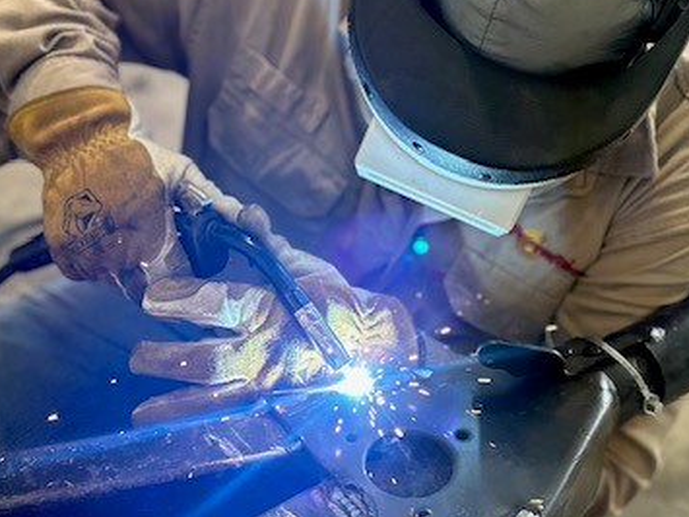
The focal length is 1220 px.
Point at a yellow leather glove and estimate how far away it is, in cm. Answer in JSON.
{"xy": [262, 333], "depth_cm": 94.0}
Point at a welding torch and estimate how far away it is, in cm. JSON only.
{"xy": [286, 286], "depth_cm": 92.0}
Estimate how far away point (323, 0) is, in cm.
109.3
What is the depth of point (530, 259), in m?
1.09
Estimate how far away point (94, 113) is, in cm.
99.5
